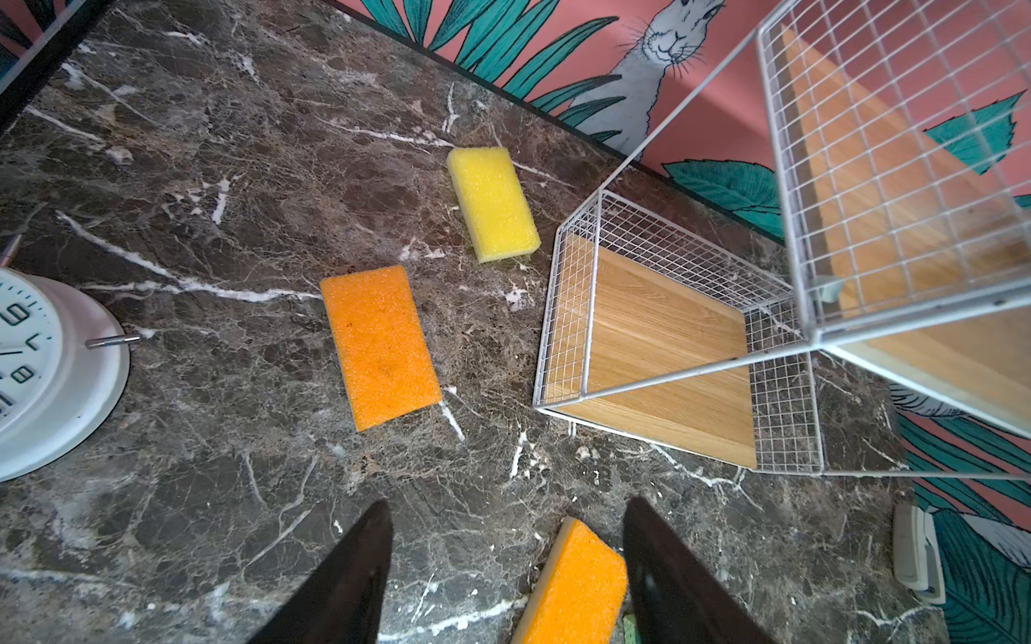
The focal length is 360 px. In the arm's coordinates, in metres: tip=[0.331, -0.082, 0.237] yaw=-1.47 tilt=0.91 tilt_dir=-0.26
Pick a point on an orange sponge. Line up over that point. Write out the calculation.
Orange sponge: at (392, 383)
Going straight down, the gripper lands at: (390, 480)
Gap right in the image ≈ -0.008 m
Gap up in the image ≈ 0.067 m
Image right, in the arm's axes = (cos(yaw), sin(yaw)) = (cos(-1.47), sin(-1.47)) = (0.101, -0.995)
Image up, in the arm's axes = (-sin(yaw), cos(yaw)) = (0.995, 0.101)
Move = gap right × image right + gap up × image up = -0.008 × (0.101, -0.995) + 0.067 × (0.995, 0.101) = (0.066, 0.015) m
Target = tip + move = (0.331, -0.082) + (0.066, 0.015) = (0.397, -0.067) m
Length of the move = √(0.066² + 0.015²) = 0.068 m
Lined up already (within 0.02 m)? 0.068 ≥ 0.02, so no
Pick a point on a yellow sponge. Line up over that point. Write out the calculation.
Yellow sponge: at (499, 220)
Going straight down, the gripper lands at: (390, 480)
Gap right in the image ≈ 0.082 m
Gap up in the image ≈ 0.230 m
Image right, in the arm's axes = (cos(yaw), sin(yaw)) = (cos(-1.47), sin(-1.47)) = (0.101, -0.995)
Image up, in the arm's axes = (-sin(yaw), cos(yaw)) = (0.995, 0.101)
Move = gap right × image right + gap up × image up = 0.082 × (0.101, -0.995) + 0.230 × (0.995, 0.101) = (0.237, -0.058) m
Target = tip + move = (0.331, -0.082) + (0.237, -0.058) = (0.568, -0.140) m
Length of the move = √(0.237² + (-0.058)²) = 0.244 m
Lined up already (within 0.02 m)? 0.244 ≥ 0.02, so no
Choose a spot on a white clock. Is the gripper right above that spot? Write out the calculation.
White clock: at (80, 394)
Going straight down, the gripper lands at: (390, 480)
Gap right in the image ≈ -0.183 m
Gap up in the image ≈ 0.047 m
Image right, in the arm's axes = (cos(yaw), sin(yaw)) = (cos(-1.47), sin(-1.47)) = (0.101, -0.995)
Image up, in the arm's axes = (-sin(yaw), cos(yaw)) = (0.995, 0.101)
Move = gap right × image right + gap up × image up = -0.183 × (0.101, -0.995) + 0.047 × (0.995, 0.101) = (0.028, 0.187) m
Target = tip + move = (0.331, -0.082) + (0.028, 0.187) = (0.359, 0.105) m
Length of the move = √(0.028² + 0.187²) = 0.189 m
Lined up (within 0.02 m)? 0.189 ≥ 0.02, so no
